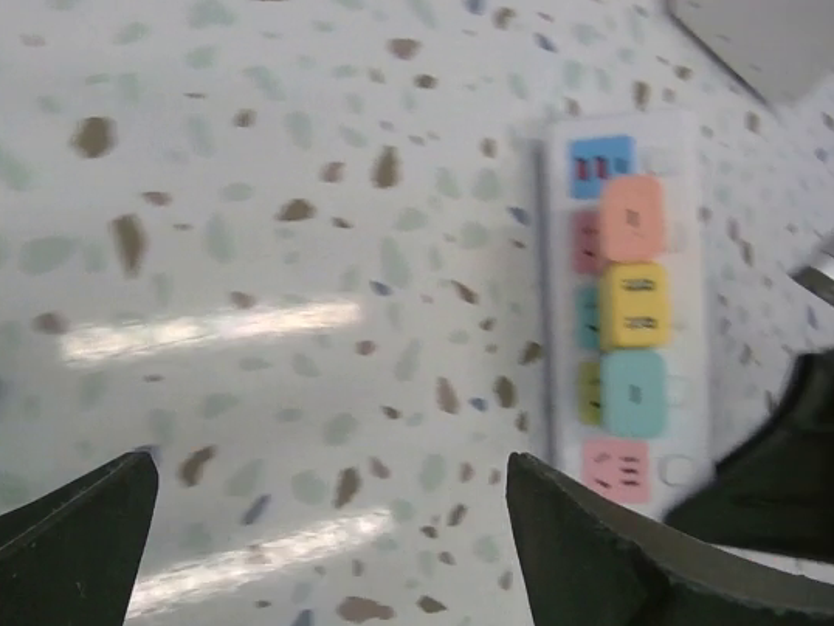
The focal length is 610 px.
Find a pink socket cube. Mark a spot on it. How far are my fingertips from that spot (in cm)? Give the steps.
Where the fingertips would meet: at (328, 464), depth ≈ 14.8 cm
Pink socket cube: at (616, 464), depth ≈ 32.1 cm
Ahead = object depth - fingertip depth = 32.1 - 14.8 = 17.3 cm
Right of the fingertips ≈ 14.4 cm
Down from the fingertips ≈ 2.9 cm
Straight-line distance = sqrt(ahead^2 + right^2 + down^2) = sqrt(17.3^2 + 14.4^2 + 2.9^2) = 22.7 cm
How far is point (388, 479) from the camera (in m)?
0.30
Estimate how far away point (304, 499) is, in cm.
27.9
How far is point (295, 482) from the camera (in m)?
0.28
